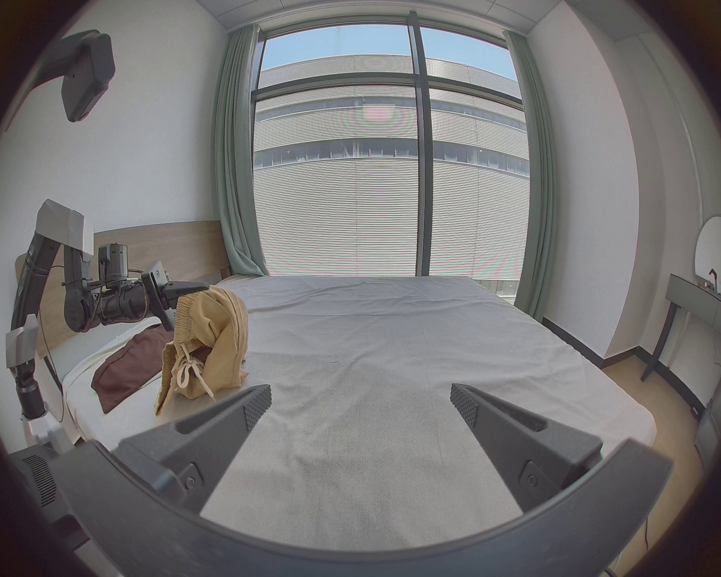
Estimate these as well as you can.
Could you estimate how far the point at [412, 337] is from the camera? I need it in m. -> about 0.642 m
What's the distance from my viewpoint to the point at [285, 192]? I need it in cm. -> about 137.7 cm
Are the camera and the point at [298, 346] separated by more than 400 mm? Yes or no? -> yes
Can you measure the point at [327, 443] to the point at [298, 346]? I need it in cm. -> about 34.2 cm
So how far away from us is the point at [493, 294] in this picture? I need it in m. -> about 1.033 m
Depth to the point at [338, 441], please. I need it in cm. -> about 30.1 cm
